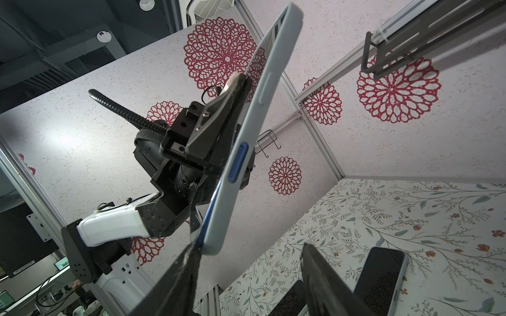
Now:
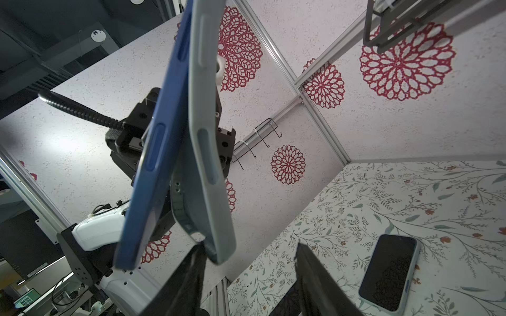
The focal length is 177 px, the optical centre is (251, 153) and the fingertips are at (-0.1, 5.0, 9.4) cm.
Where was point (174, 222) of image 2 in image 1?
[184, 221]
